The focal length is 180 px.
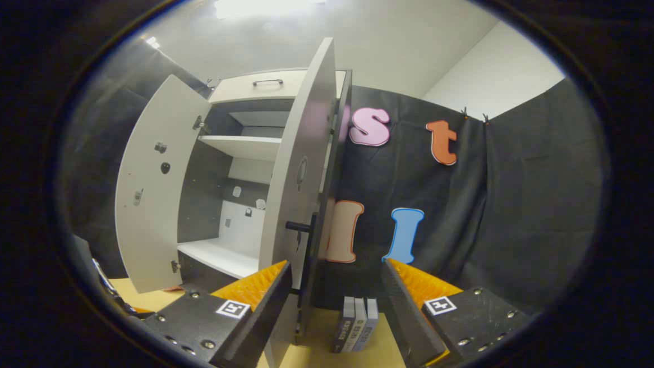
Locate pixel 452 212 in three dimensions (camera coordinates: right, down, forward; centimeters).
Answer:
(55.2, 14.2, 64.5)

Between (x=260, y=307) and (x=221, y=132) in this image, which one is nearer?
(x=260, y=307)

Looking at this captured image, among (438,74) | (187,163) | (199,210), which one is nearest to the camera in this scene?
(187,163)

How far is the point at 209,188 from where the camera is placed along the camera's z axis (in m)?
0.641

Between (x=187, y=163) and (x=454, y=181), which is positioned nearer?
(x=187, y=163)

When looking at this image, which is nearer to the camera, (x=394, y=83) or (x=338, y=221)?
(x=338, y=221)

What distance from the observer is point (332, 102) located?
0.381 metres

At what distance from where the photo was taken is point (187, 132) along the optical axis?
1.469 ft

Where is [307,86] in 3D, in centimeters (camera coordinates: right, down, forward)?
(-2.5, -13.5, 19.0)

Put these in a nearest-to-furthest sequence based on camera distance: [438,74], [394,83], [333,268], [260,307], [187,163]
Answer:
[260,307] → [187,163] → [333,268] → [438,74] → [394,83]

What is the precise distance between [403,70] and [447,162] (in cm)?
110.7

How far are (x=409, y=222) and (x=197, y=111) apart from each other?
0.950 metres

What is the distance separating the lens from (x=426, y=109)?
740 millimetres

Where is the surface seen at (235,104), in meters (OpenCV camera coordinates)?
(-0.324, -0.316, 0.515)

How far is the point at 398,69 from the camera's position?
1.153 m

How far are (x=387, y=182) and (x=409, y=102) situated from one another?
1.624 ft

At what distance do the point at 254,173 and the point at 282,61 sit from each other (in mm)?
1254

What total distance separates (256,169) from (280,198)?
638mm

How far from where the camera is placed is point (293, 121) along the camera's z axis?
183 mm

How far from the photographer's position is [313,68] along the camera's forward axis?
0.197 metres

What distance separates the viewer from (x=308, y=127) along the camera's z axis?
0.729ft

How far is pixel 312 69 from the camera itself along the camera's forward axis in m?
0.196

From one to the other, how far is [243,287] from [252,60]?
1841 millimetres
